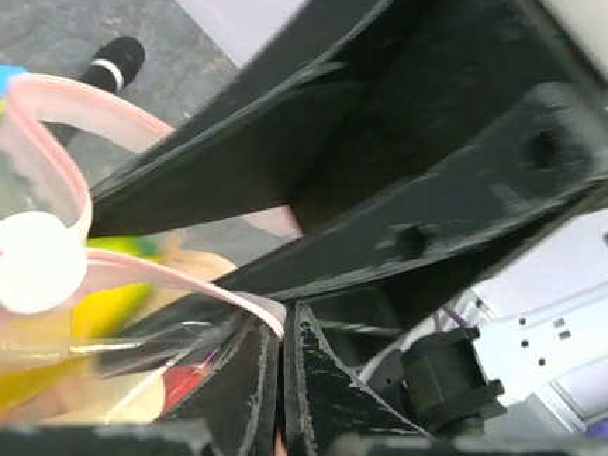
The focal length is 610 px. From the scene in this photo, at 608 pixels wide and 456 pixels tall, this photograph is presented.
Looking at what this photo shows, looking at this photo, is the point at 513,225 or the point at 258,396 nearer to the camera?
the point at 258,396

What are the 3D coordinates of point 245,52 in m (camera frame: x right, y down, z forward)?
(-0.081, -0.241, 0.843)

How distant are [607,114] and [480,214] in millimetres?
32

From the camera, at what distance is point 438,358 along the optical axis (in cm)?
49.0

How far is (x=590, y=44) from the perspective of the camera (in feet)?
0.45

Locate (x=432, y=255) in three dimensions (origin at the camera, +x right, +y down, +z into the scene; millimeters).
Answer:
(28, 6, 134)

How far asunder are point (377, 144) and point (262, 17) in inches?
27.41

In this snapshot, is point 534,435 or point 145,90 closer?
point 145,90

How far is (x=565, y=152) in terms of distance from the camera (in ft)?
0.39

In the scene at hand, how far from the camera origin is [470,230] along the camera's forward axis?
5.06 inches

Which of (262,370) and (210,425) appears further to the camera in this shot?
(262,370)

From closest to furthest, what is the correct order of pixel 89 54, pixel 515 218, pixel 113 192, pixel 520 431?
pixel 515 218 → pixel 113 192 → pixel 89 54 → pixel 520 431

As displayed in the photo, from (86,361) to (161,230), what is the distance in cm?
4.3

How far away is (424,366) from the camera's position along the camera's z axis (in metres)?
0.49

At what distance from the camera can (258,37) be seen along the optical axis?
2.711 ft

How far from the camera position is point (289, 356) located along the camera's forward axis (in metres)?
0.11

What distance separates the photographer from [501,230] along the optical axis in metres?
0.13

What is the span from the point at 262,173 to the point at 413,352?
36.3 cm

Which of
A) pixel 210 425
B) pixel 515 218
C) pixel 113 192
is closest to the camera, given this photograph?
pixel 210 425

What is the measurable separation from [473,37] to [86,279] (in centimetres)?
10.6

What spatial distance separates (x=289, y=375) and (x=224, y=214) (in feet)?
0.30

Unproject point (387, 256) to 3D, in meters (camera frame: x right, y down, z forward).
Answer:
(0.018, 0.006, 0.135)

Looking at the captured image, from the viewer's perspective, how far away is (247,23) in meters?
0.83
